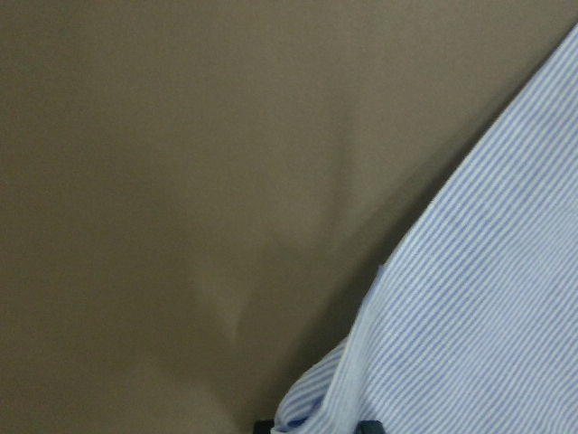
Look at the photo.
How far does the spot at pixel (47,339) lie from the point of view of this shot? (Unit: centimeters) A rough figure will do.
Approx. 14 centimeters.
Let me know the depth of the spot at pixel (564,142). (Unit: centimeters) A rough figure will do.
Approx. 16 centimeters.
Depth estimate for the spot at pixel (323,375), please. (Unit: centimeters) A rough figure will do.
Approx. 15 centimeters.
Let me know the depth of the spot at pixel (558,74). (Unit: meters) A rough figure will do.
Approx. 0.16 meters.
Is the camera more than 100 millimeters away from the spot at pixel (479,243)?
Yes.
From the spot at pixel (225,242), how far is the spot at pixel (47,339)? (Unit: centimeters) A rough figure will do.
Approx. 7 centimeters.
